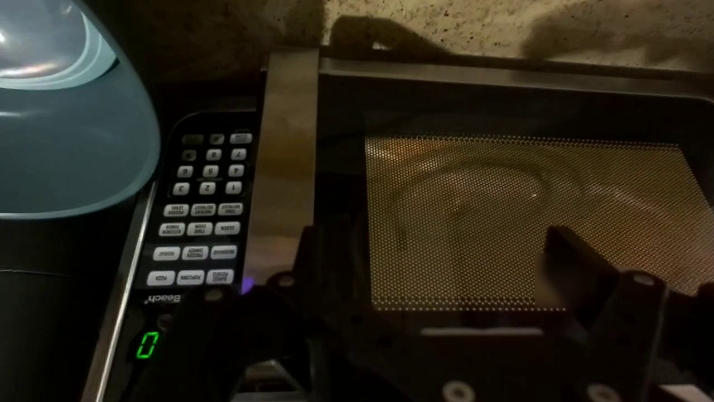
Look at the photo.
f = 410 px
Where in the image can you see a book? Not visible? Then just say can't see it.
can't see it
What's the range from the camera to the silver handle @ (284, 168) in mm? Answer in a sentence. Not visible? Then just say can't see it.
I'd say 221 mm.
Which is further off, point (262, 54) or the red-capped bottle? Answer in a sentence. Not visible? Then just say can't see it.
can't see it
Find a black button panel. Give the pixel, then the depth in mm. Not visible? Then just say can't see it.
(203, 218), 282 mm
